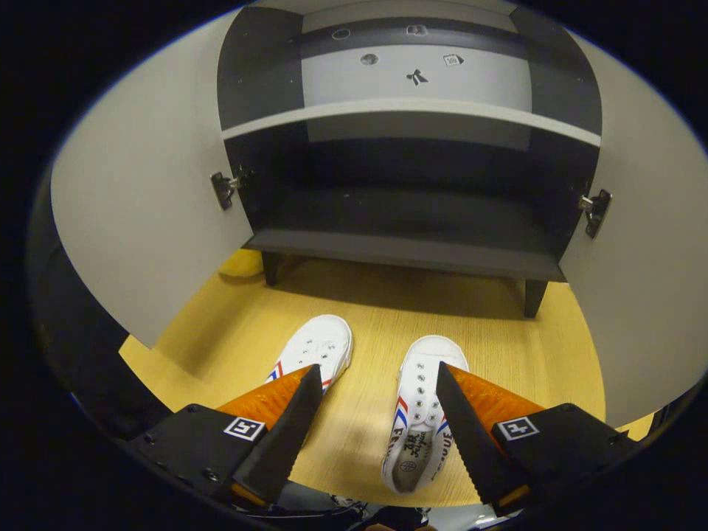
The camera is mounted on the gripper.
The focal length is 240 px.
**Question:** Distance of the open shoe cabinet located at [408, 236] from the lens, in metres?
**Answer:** About 0.295 m.

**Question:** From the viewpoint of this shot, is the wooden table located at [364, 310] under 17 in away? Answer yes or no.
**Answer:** Yes.

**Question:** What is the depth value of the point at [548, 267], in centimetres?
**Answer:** About 21.3 cm.

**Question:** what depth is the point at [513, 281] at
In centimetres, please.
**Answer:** About 34.9 cm.

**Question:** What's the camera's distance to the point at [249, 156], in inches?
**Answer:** About 11.9 in.

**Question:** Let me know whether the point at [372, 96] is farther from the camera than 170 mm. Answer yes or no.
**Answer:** Yes.

